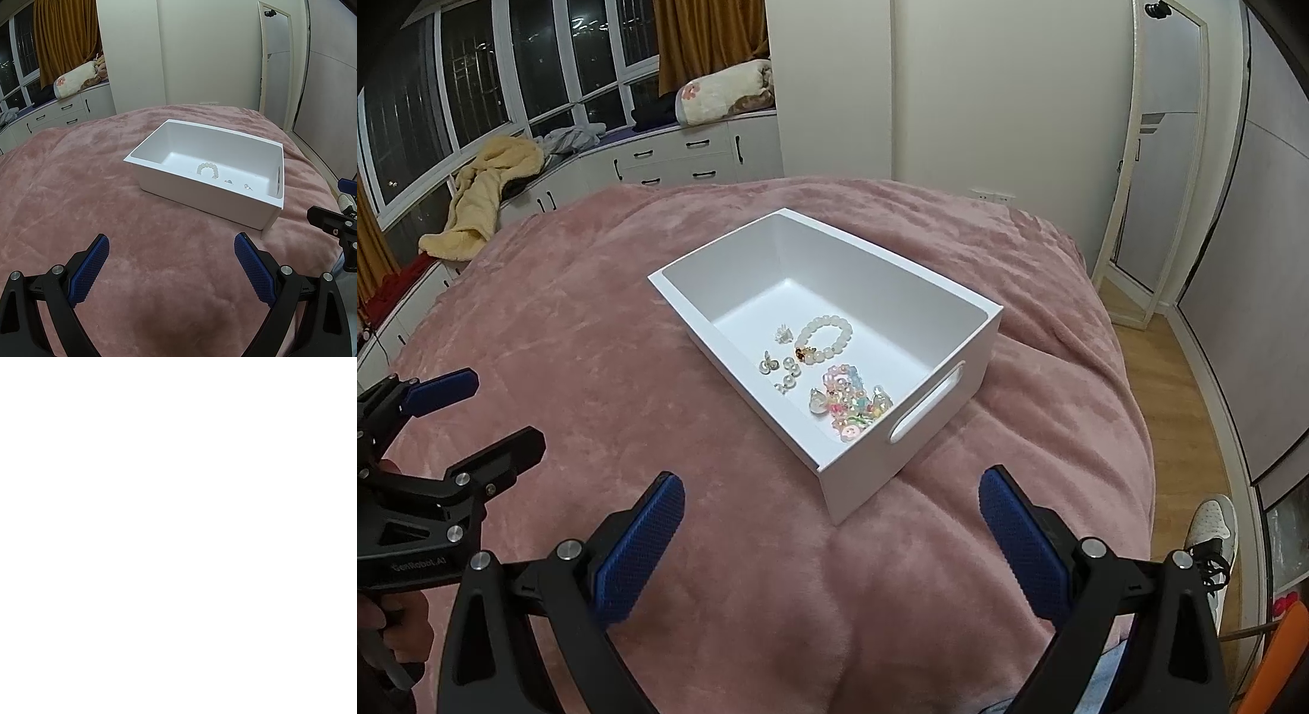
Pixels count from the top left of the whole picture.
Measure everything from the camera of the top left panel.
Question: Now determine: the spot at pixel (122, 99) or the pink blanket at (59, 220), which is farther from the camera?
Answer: The spot at pixel (122, 99), by depth.

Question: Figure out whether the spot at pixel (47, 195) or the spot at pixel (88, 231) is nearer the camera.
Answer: The spot at pixel (88, 231) is closer.

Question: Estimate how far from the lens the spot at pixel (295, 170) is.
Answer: I'd estimate 0.361 metres.

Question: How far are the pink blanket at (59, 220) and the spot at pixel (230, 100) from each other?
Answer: My estimate is 1.449 metres.

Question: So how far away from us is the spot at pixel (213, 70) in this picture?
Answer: I'd say 1.099 metres.

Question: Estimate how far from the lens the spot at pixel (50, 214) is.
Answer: About 0.314 metres.

